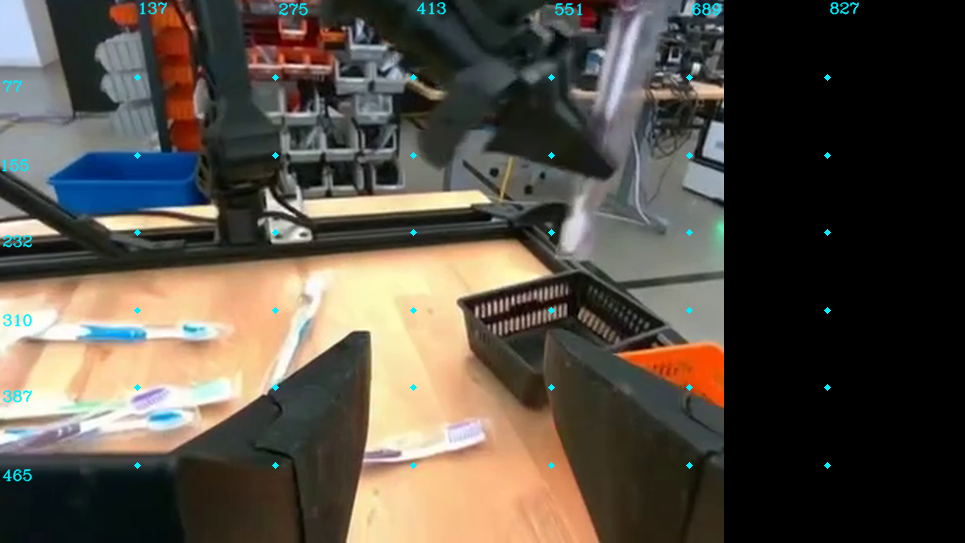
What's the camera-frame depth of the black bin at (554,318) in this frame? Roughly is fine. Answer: Approximately 51 cm.
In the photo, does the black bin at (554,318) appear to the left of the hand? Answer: nope
